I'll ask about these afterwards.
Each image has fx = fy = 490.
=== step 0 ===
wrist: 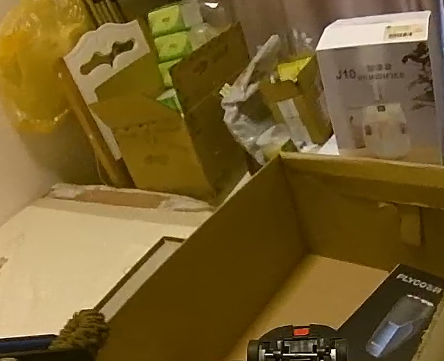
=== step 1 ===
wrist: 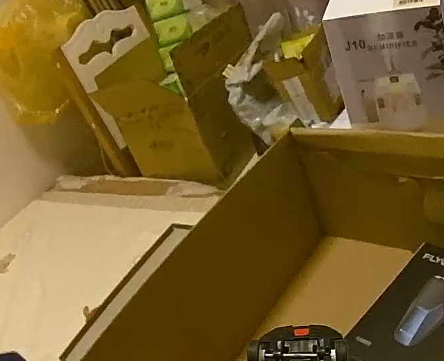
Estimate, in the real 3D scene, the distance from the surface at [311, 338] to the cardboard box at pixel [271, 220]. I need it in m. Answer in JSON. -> {"value_m": 0.298}
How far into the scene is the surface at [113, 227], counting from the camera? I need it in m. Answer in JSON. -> {"value_m": 1.259}
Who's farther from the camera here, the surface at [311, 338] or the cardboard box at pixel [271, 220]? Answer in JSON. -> {"value": "cardboard box at pixel [271, 220]"}
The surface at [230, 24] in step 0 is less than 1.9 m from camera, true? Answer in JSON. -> {"value": true}
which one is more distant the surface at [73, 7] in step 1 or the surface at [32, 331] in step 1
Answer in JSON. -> {"value": "surface at [73, 7] in step 1"}
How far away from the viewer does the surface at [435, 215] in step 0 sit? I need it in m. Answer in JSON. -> {"value_m": 0.397}
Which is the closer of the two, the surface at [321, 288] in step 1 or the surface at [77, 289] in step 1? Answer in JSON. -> {"value": "surface at [321, 288] in step 1"}
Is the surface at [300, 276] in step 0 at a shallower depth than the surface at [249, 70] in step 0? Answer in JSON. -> {"value": true}
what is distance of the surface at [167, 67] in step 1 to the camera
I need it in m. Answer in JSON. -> {"value_m": 1.478}
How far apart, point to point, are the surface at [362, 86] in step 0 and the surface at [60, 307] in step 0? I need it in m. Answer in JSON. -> {"value_m": 0.845}
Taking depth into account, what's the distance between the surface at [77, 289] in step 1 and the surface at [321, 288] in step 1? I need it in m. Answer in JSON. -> {"value_m": 0.795}
